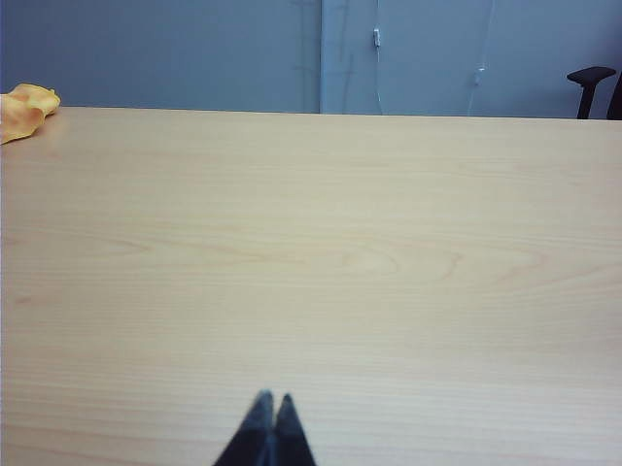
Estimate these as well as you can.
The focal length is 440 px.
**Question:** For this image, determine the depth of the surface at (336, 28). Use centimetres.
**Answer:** 169.2 cm.

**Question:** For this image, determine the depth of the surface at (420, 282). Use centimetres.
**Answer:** 35.4 cm.

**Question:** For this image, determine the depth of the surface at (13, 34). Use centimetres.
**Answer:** 165.3 cm.

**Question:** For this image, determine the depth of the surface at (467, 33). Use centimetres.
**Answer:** 171.3 cm.

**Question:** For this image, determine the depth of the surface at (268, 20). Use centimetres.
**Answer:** 167.0 cm.

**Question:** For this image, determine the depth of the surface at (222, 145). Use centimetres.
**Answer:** 59.6 cm.

